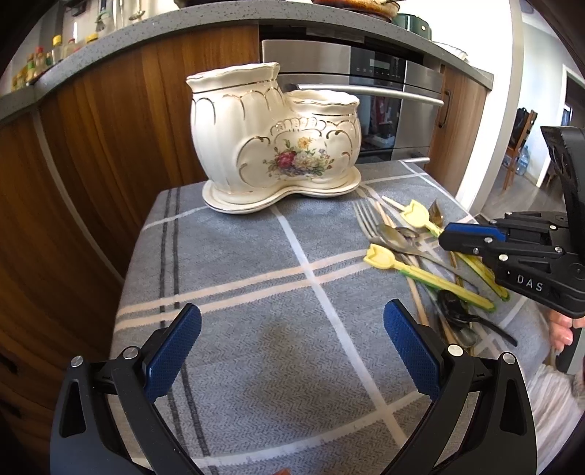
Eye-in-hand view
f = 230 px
Which one's nearer, the point at <269, 417> or the point at <159, 309>?
A. the point at <269, 417>
B. the point at <159, 309>
A
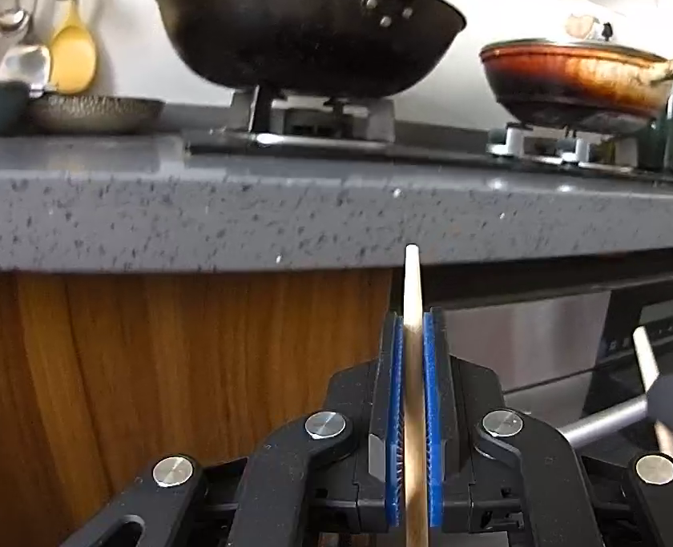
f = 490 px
Which one's nearer, the point at <265, 10> or the point at <286, 363>?
A. the point at <265, 10>
B. the point at <286, 363>
B
